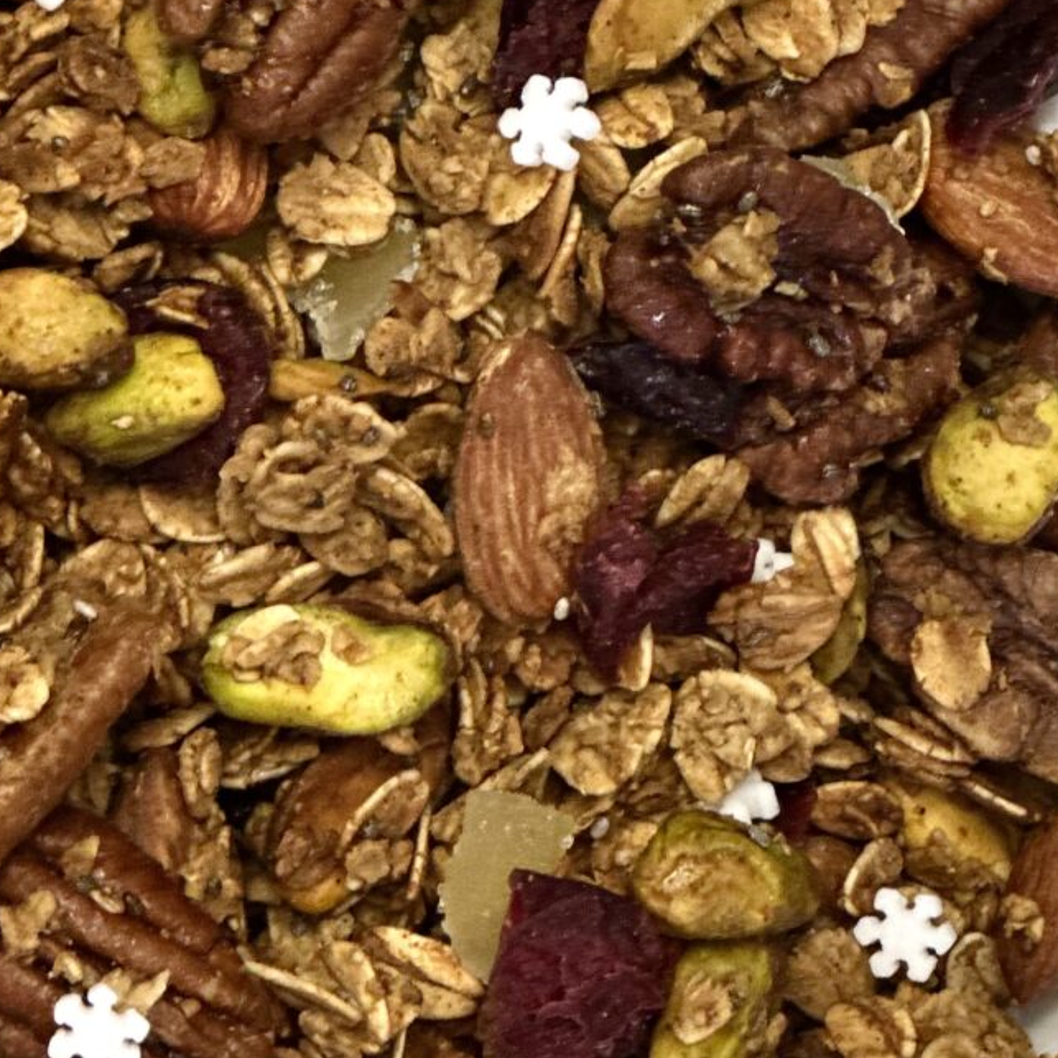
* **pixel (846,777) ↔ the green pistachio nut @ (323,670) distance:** 4 cm
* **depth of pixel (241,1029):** 29 cm
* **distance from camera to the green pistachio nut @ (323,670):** 29 cm
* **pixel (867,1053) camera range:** 30 cm
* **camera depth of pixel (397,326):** 29 cm
